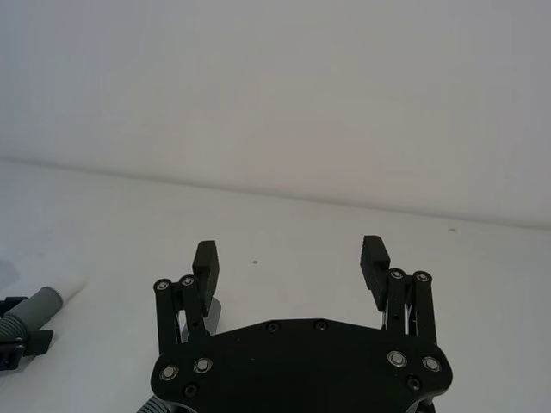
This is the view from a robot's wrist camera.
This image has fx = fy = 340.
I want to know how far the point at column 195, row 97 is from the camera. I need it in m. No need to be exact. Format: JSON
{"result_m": 0.46}
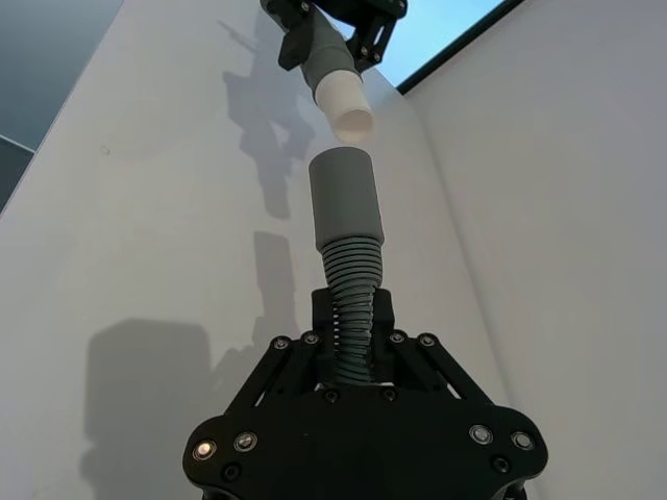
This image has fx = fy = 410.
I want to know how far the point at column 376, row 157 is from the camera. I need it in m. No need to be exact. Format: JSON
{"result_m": 0.56}
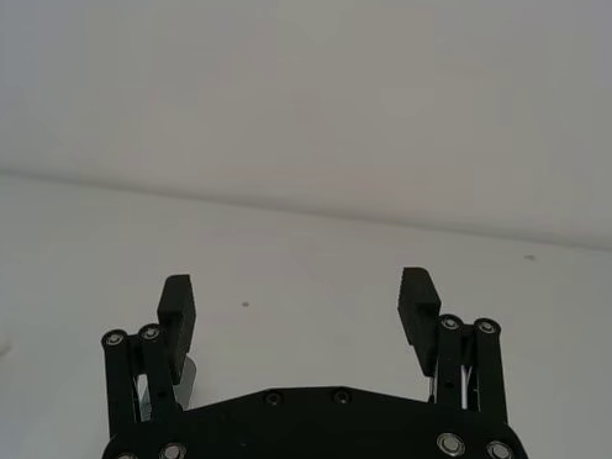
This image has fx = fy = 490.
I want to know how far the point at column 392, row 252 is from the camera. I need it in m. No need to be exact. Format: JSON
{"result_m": 0.47}
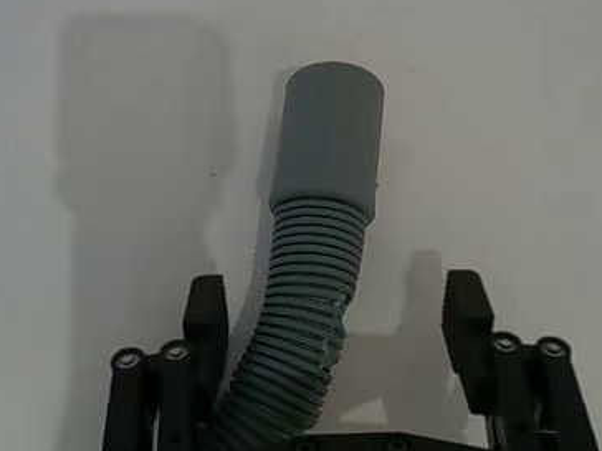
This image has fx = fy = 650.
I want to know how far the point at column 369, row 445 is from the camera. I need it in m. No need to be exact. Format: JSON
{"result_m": 0.11}
